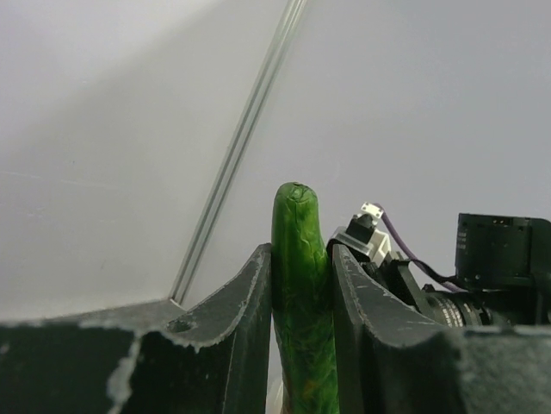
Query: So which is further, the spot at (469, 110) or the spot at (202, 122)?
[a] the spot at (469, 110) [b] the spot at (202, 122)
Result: b
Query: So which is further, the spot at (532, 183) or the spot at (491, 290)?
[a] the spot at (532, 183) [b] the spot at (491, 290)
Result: a
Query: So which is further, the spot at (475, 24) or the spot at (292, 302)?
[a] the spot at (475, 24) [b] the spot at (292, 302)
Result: a
